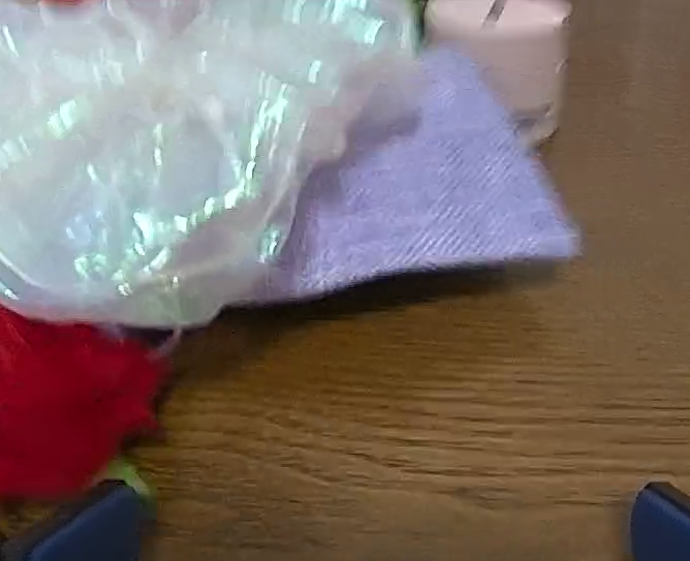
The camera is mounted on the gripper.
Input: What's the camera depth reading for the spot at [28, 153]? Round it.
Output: The depth is 0.16 metres.
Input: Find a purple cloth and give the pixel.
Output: [418, 191]
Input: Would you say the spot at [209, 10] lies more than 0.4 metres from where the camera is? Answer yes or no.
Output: No
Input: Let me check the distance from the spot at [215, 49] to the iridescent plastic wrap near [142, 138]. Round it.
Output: approx 0.04 metres
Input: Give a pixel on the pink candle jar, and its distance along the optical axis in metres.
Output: [508, 40], 0.26 metres
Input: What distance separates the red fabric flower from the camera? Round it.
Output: Around 0.15 metres.
